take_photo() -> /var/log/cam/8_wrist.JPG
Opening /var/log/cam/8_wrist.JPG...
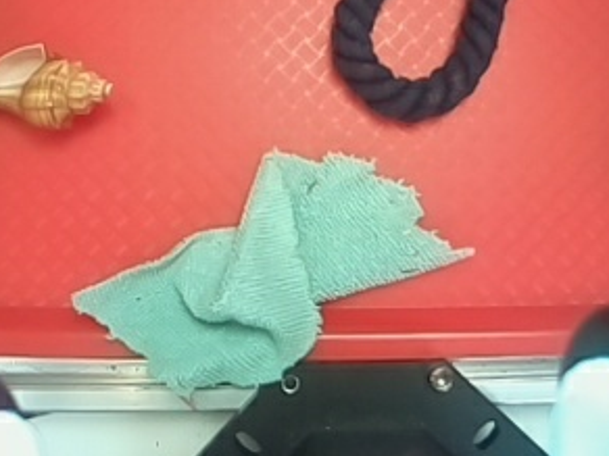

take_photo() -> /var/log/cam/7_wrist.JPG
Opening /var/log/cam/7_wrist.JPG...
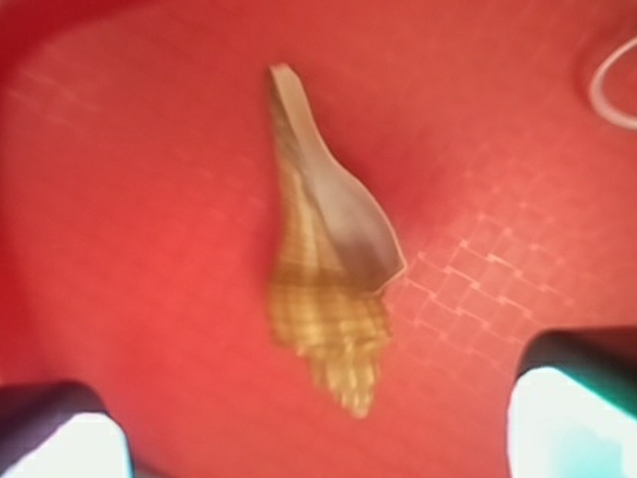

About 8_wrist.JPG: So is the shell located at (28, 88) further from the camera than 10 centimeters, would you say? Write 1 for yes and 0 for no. 1
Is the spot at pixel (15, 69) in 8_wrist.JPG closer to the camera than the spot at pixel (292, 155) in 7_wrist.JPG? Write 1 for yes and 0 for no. 0
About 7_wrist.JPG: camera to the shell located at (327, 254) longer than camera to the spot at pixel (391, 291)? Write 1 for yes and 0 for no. 0
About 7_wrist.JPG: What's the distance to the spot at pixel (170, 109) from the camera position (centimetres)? roughly 12.9 centimeters
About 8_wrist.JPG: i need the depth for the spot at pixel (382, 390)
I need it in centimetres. roughly 26.8 centimeters
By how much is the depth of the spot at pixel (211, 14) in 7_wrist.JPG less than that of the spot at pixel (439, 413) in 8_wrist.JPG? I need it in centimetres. 14.3 centimeters
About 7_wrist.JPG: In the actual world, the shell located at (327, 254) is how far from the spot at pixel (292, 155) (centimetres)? roughly 2.6 centimeters
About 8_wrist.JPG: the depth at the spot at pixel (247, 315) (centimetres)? roughly 26.2 centimeters
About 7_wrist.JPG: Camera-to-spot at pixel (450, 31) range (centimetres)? roughly 12.2 centimeters
